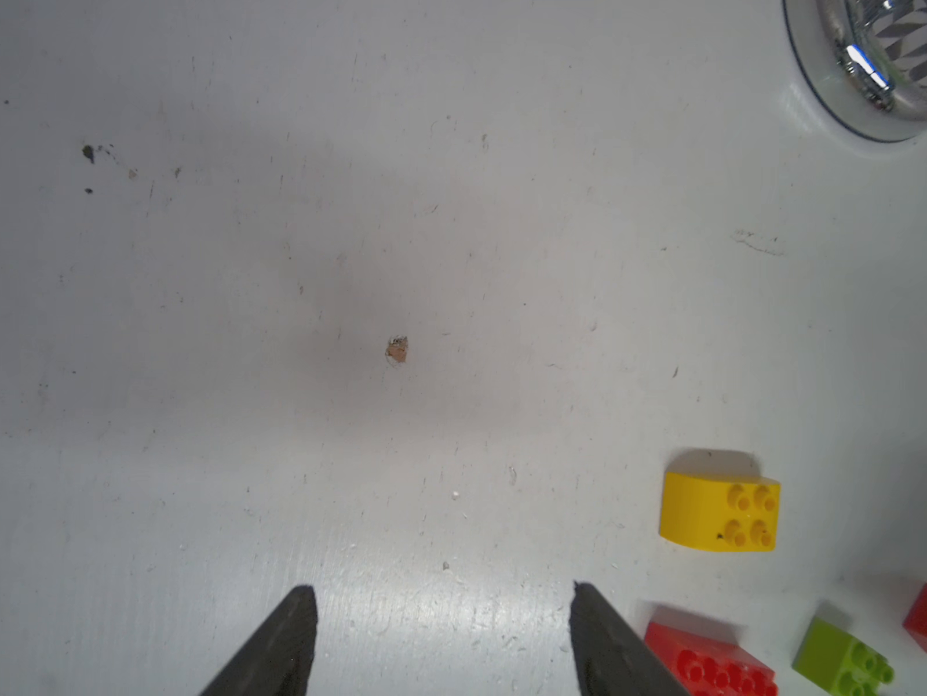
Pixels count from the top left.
I want the one farther from the camera, the white table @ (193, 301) or the yellow rounded brick @ (717, 510).
The yellow rounded brick.
Determine the length of the yellow rounded brick @ (717, 510). (in centimetres)
About 5.8 cm.
how far is the yellow rounded brick @ (717, 510) from the long red brick @ (705, 663) in real life
(in centimetres)
About 7.4 cm.
